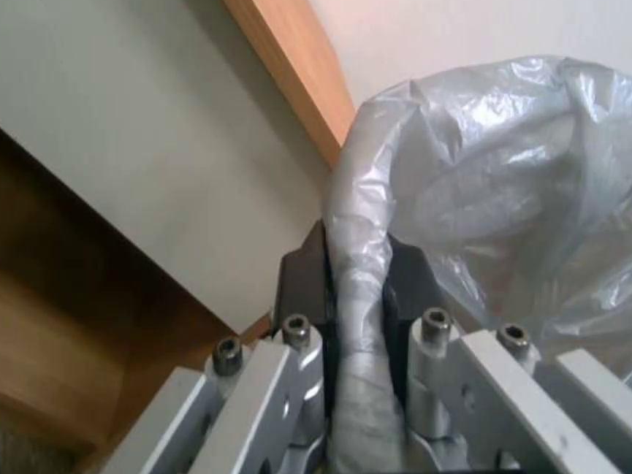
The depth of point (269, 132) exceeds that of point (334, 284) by 0.132 meters.
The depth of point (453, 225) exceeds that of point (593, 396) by 0.085 meters.
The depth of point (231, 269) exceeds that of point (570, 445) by 0.239 meters.
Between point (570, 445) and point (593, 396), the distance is 0.019 meters.
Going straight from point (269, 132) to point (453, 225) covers 0.135 meters.
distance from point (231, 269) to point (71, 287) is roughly 0.270 meters
